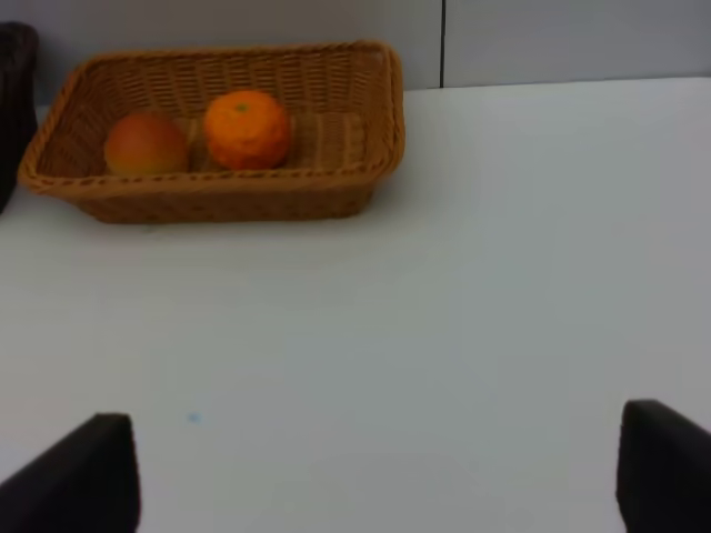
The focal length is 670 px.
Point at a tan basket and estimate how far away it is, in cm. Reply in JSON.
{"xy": [222, 193], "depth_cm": 51.5}
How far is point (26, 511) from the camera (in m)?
0.086
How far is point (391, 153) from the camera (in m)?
0.512
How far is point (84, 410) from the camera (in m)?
0.448
